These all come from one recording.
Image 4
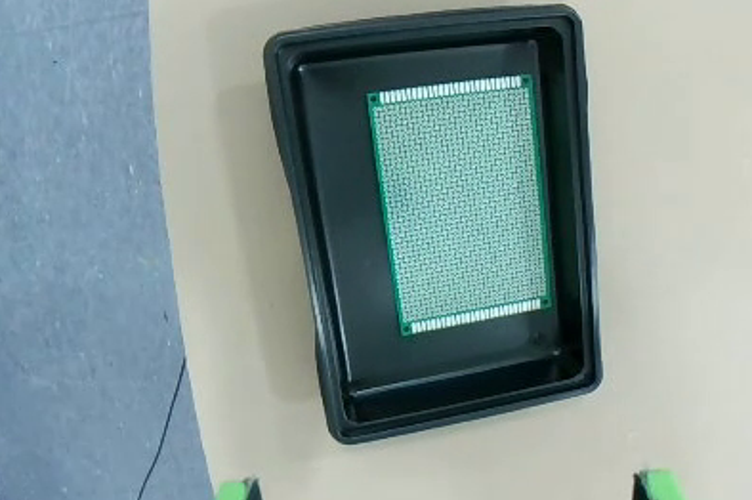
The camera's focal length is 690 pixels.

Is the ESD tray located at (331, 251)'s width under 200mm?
Yes
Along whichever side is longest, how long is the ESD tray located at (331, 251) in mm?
Roughly 192mm
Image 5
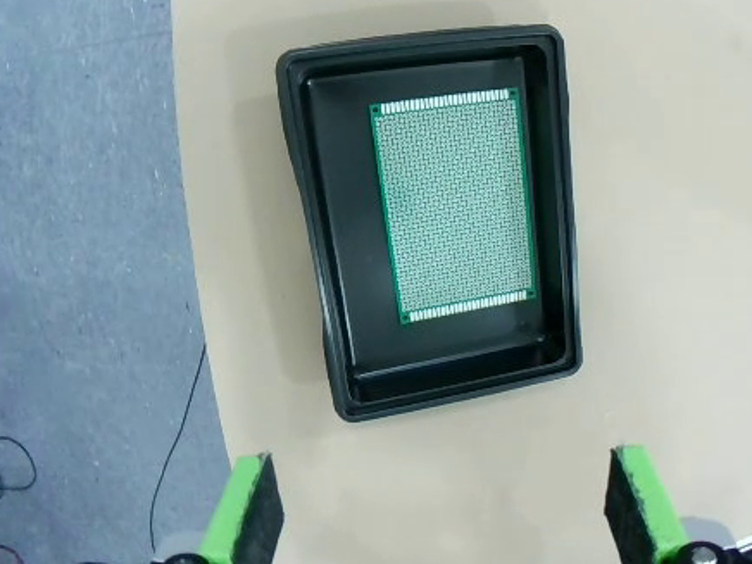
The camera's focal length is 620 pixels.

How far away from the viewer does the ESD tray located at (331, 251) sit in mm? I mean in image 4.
Roughly 320mm
